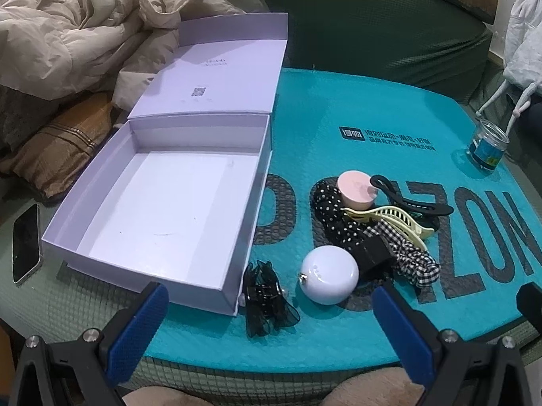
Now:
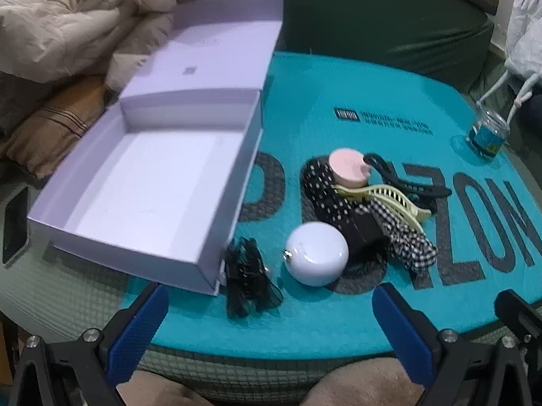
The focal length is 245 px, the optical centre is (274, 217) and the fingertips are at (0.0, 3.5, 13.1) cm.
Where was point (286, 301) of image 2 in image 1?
[301, 319]
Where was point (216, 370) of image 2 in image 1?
[236, 385]
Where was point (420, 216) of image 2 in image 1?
[423, 234]
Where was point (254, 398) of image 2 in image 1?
out of view
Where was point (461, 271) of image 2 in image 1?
[462, 284]
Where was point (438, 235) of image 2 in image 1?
[441, 251]
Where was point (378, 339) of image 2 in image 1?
[386, 351]
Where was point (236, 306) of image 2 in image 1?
[256, 325]
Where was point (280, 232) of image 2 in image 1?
[294, 254]
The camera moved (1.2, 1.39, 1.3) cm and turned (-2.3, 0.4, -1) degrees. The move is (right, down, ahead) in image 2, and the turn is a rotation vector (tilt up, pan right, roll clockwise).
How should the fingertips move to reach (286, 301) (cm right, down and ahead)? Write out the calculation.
Same point in image 1: (301, 319)
Lens distortion: too large to triangulate
Estimated depth ≈ 20.6 cm
Right of the camera ≈ 1.1 cm
Down from the camera ≈ 7.4 cm
From the fingertips = (right, down, depth) − fingertips = (1.1, 7.4, 20.6) − (0.0, 3.5, 13.1) = (1.1, 3.9, 7.5) cm
If I closed now, would that point be between the fingertips? no
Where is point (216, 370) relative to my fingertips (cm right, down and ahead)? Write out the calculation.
Same point in image 1: (236, 385)
Lens distortion: too large to triangulate
Estimated depth ≈ 17.0 cm
Right of the camera ≈ -4.8 cm
Down from the camera ≈ 12.7 cm
From the fingertips = (right, down, depth) − fingertips = (-4.8, 12.7, 17.0) − (0.0, 3.5, 13.1) = (-4.8, 9.2, 3.9) cm
If I closed now, would that point be between the fingertips? no
